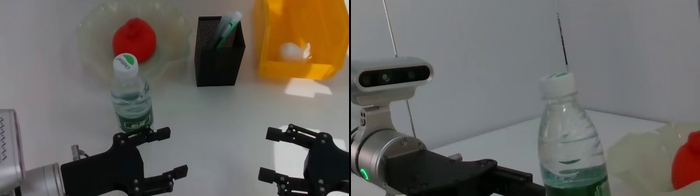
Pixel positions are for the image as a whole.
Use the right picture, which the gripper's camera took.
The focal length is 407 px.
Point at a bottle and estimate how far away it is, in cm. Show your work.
Position in the image: (575, 171)
Opposite edges: (539, 162), (602, 151)
Size in the image = sqrt((602 - 539)**2 + (162 - 151)**2) = 64 px
True size ~ 5.8 cm
Depth = focal length * true size / size in the image = 407 * 5.8 / 64 = 36.9 cm
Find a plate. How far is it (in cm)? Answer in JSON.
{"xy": [646, 171], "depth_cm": 50.7}
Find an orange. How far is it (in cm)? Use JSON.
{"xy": [688, 160], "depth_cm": 45.4}
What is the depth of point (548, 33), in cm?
100.4
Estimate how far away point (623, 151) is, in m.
0.51
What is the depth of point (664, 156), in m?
0.52
